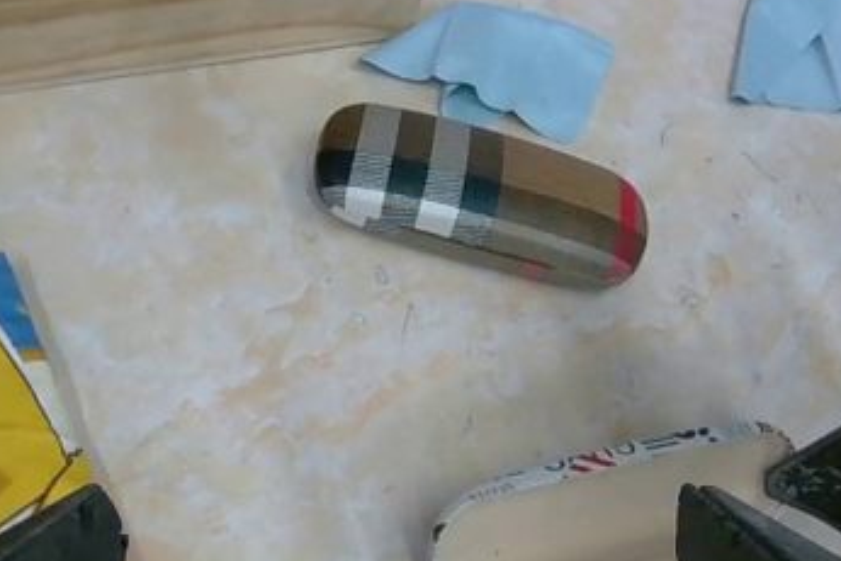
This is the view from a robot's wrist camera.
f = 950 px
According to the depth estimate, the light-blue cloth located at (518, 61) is 495mm from the camera.
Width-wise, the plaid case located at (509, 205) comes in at 61mm.
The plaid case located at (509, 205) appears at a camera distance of 421mm.
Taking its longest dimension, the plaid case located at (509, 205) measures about 154mm.
